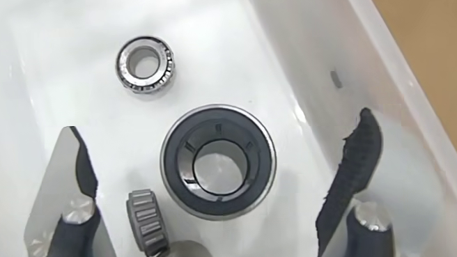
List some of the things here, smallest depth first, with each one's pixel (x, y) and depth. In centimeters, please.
- black ring bearing: [243, 191], 14.5 cm
- metal tapered roller bearing: [146, 221], 17.6 cm
- metal tapered roller bearing: [145, 65], 21.8 cm

